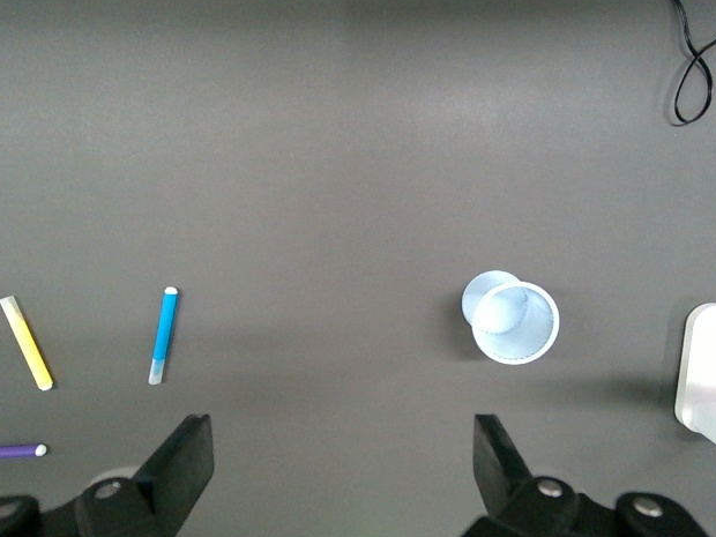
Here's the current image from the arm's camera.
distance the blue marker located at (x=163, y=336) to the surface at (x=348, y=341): 9.4 inches
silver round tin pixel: No silver round tin in this image
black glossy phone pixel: No black glossy phone in view
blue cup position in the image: (x=512, y=320)
